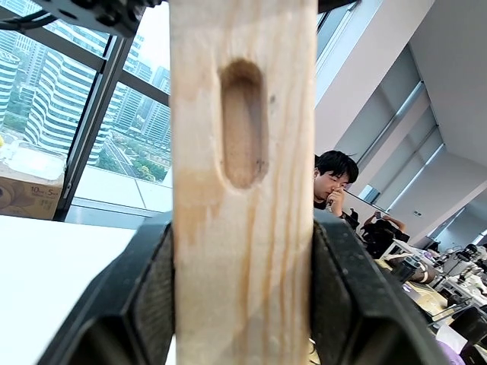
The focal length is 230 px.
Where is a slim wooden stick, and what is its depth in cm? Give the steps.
Position in the image: (244, 53)
Edge pixels: (174, 182), (311, 182)
Size in the image = 311 - 174 = 137 px
Actual size ≈ 4.1 cm
Distance = focal length · actual size / size in the image = 230 · 4.1 / 137 = 6.9 cm
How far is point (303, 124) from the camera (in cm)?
6.9
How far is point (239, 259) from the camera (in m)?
0.070
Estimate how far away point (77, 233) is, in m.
0.427
